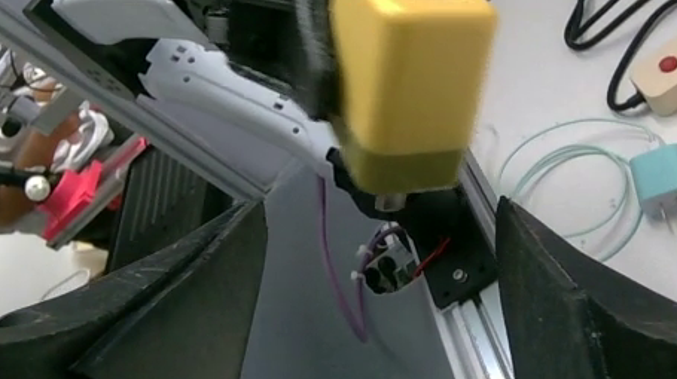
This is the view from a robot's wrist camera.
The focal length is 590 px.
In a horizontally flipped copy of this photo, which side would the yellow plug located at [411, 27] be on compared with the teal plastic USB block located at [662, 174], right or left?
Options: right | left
right

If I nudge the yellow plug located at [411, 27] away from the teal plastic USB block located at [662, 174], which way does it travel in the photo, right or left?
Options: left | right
left

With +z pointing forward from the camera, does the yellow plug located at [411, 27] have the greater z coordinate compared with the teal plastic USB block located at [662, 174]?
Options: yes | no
no

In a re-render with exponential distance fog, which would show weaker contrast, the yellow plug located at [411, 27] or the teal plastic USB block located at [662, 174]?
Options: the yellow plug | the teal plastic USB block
the teal plastic USB block

